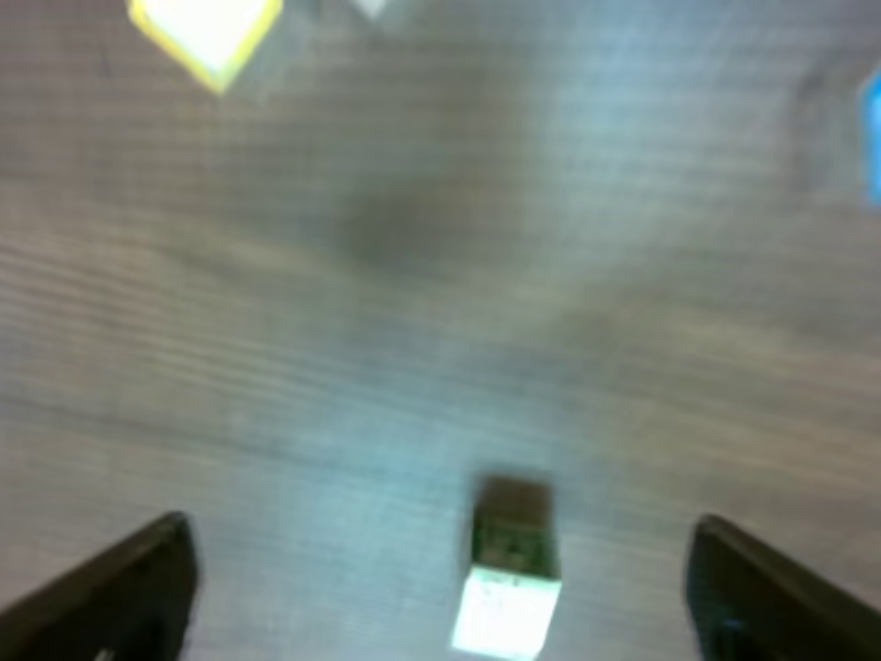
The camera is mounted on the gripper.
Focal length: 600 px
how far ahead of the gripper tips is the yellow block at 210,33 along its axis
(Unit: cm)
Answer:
roughly 8.8cm
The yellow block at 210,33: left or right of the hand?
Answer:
left
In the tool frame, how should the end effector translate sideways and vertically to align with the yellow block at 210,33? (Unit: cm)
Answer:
5.6cm left and 7.6cm up
